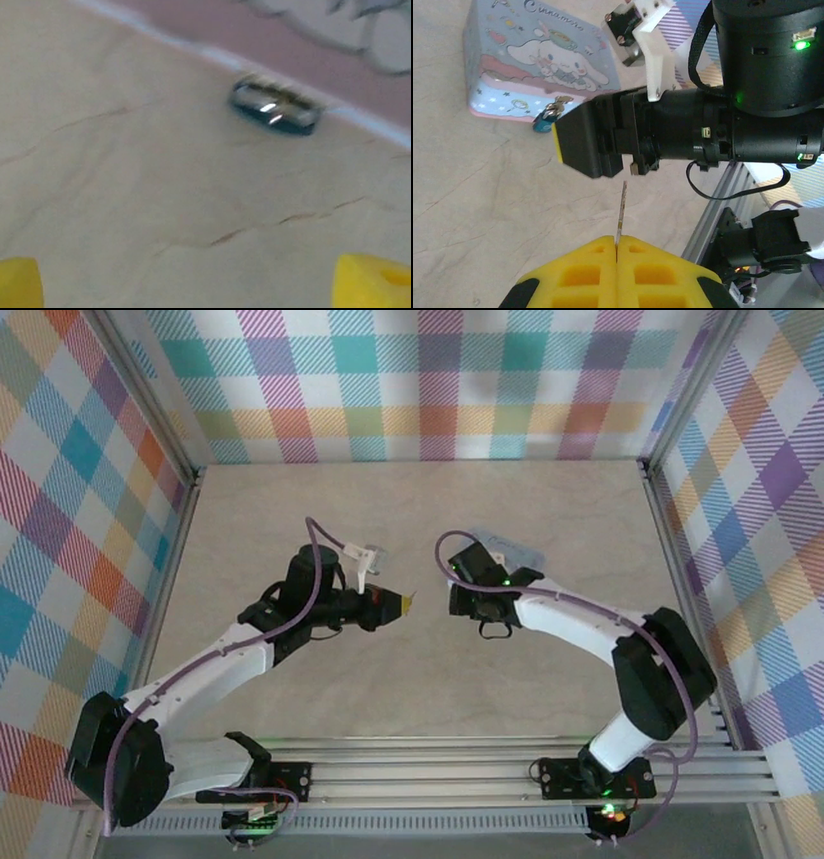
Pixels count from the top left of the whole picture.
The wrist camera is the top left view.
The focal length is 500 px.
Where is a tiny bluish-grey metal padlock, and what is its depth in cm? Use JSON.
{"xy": [275, 104], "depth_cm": 12.3}
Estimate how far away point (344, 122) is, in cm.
15.9
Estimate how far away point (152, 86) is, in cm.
16.9
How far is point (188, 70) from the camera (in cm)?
16.7
